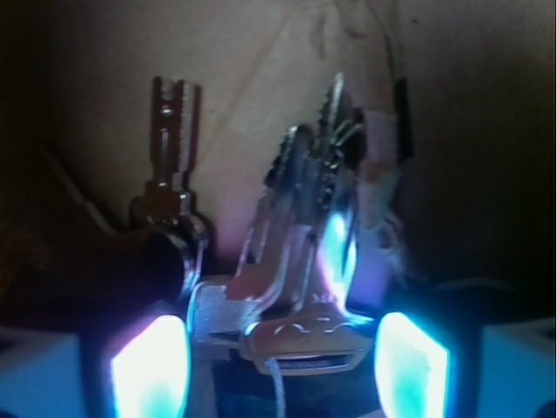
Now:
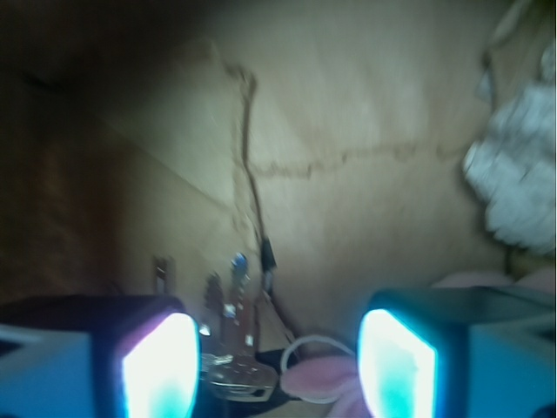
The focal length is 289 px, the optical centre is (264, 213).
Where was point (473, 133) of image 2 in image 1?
out of view
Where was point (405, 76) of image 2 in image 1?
out of view
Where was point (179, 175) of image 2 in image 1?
out of view
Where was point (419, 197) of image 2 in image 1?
out of view
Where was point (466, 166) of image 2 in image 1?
out of view
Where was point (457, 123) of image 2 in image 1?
out of view
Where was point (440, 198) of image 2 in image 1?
out of view
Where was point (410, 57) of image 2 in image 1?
out of view
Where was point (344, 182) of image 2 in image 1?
out of view
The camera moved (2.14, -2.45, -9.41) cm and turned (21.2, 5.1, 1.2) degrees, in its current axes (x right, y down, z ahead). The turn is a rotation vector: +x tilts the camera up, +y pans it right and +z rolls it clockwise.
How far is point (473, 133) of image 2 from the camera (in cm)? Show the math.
Same point in image 1: out of view, so can't triangulate
Depth ≈ 11.3 cm
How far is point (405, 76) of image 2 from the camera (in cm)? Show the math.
Same point in image 1: out of view, so can't triangulate
Depth ≈ 11.7 cm
